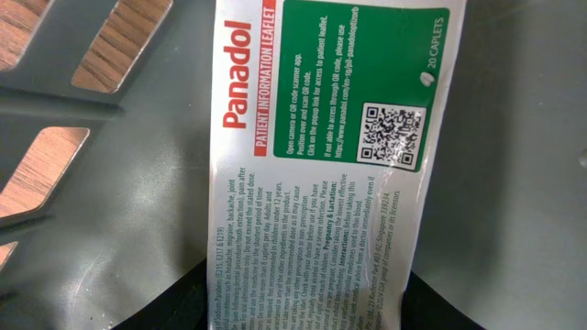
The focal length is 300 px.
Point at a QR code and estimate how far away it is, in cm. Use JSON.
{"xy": [392, 125], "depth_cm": 6.0}
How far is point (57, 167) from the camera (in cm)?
9.1
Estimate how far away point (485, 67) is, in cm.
8.7
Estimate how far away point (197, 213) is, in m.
0.092
